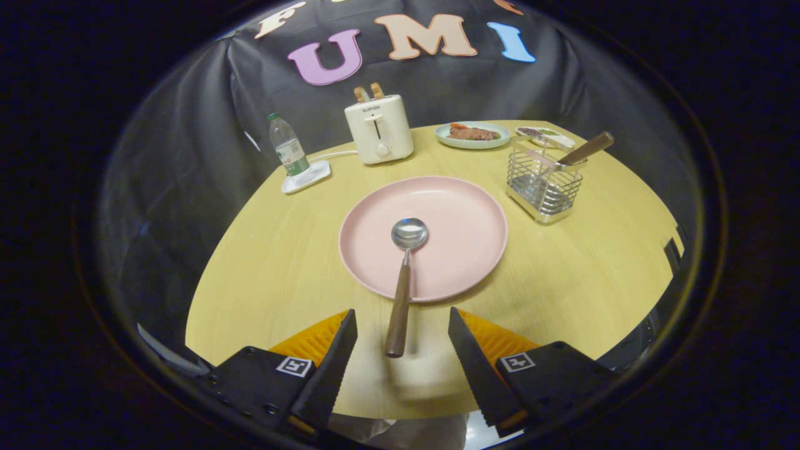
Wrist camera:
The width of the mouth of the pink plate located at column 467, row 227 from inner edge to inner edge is 0.20m.
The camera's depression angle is 45 deg.
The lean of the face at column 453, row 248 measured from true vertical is 88 deg.
